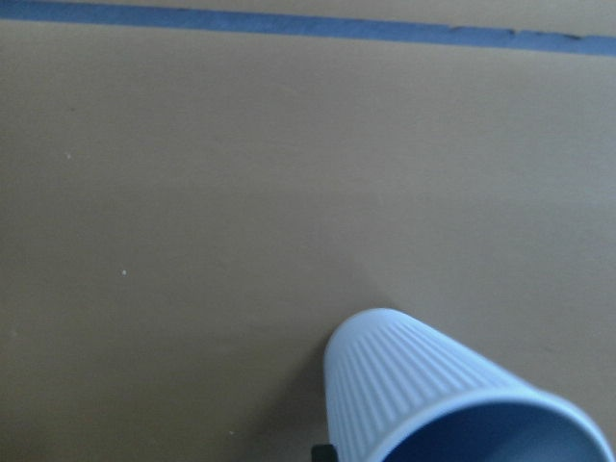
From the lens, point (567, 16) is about 239 millimetres away.
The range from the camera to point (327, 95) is 234 millimetres.
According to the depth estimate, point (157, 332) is 234 millimetres from the camera.
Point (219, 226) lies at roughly 234 millimetres from the camera.
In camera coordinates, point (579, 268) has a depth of 246 millimetres.
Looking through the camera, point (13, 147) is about 227 millimetres away.
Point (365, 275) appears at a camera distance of 239 millimetres.
